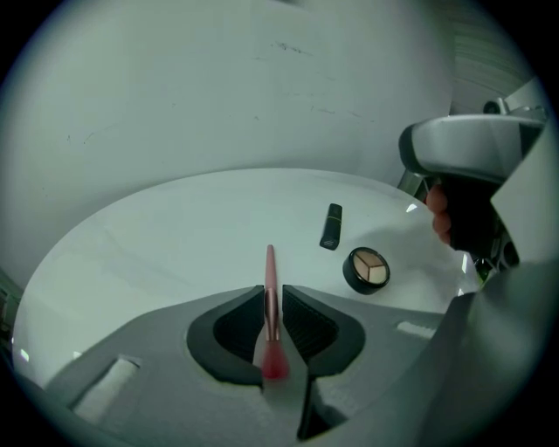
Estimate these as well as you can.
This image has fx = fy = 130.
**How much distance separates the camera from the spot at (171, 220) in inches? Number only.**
7.3

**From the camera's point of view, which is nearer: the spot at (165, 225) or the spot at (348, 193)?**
spot at (165, 225)

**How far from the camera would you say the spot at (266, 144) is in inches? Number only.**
12.5

